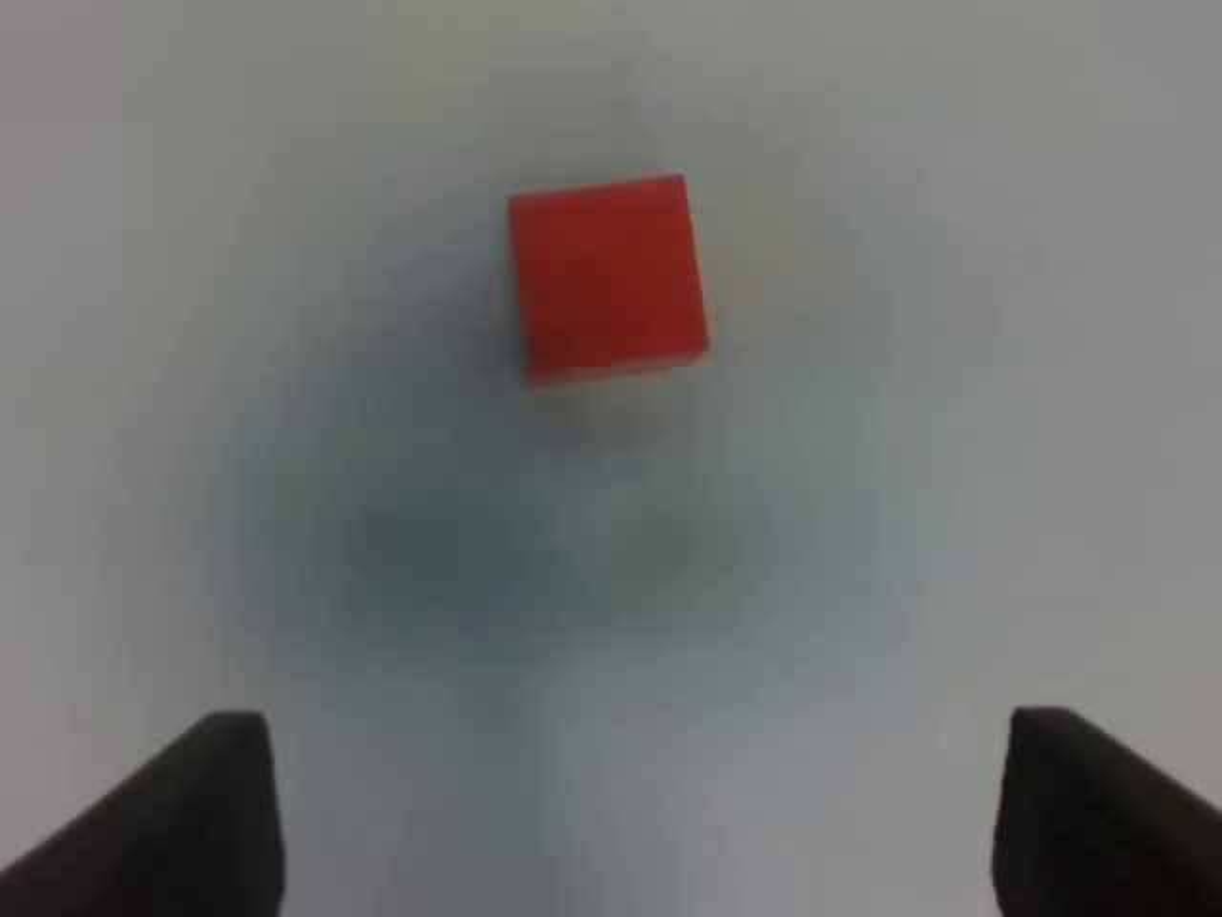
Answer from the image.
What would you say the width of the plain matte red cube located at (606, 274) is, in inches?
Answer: Looks like 1.6 in.
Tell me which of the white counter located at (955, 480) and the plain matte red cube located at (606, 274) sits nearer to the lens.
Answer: The plain matte red cube is nearer.
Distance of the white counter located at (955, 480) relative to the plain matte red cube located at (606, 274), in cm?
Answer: Around 11.0 cm.
